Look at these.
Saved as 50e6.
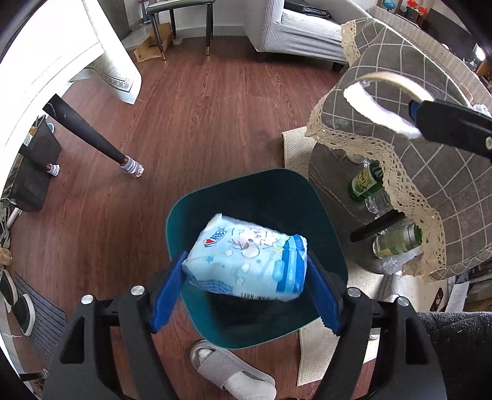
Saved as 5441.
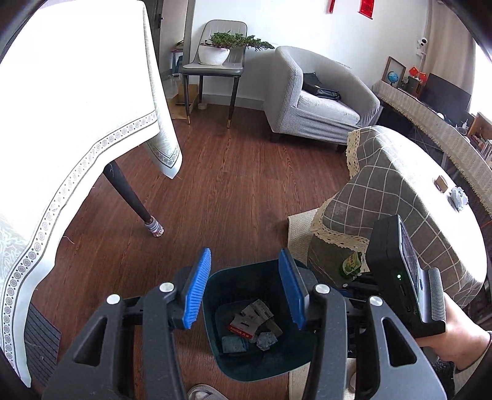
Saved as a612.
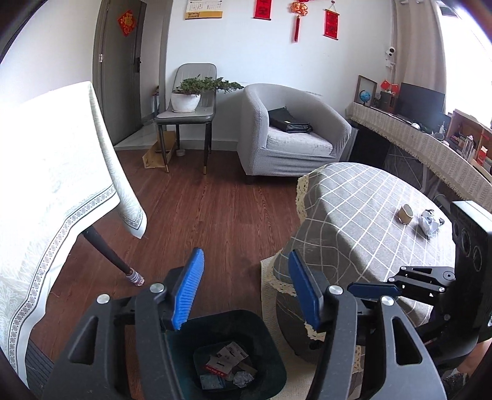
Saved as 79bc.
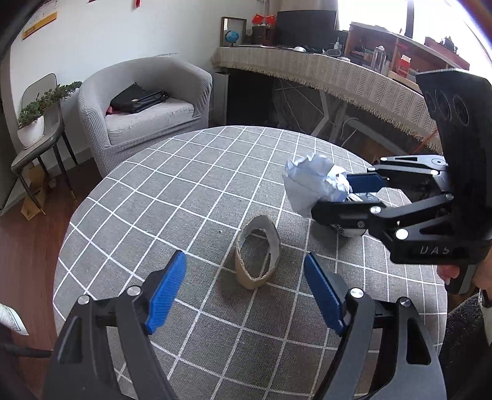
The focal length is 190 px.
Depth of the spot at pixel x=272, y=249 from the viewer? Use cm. 15.6 centimetres
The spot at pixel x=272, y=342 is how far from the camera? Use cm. 10.5 centimetres
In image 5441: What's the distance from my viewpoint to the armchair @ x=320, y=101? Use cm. 94.8 centimetres
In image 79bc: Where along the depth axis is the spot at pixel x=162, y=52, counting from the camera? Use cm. 96.0 centimetres
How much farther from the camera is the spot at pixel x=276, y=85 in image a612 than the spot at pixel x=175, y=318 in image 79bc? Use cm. 121.4 centimetres
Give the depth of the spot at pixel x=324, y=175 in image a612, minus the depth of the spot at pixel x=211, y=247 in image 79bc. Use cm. 21.4 centimetres
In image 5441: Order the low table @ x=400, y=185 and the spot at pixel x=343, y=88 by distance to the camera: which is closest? The low table @ x=400, y=185
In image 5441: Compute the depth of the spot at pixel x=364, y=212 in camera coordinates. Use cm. 28.7 centimetres
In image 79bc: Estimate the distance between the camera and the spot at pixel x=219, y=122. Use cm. 151.6 centimetres
